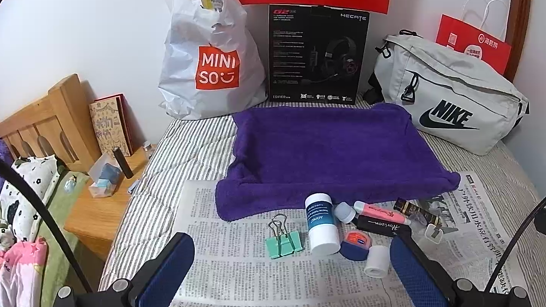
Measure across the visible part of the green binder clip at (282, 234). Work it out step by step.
Actual span ≈ 3.9 cm
Edge pixels: (265, 239), (295, 231)
Apparent span = √((295 − 265)² + (239 − 231)²) = 31 px
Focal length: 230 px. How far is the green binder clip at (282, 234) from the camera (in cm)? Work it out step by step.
Distance = focal length × actual span / apparent span = 230 × 3.9 / 31 = 28.9 cm
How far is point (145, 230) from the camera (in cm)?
28.6
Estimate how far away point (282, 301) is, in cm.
22.8
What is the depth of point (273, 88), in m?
0.519
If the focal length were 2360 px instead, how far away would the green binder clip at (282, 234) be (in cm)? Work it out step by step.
Distance = focal length × actual span / apparent span = 2360 × 3.9 / 31 = 296.9 cm
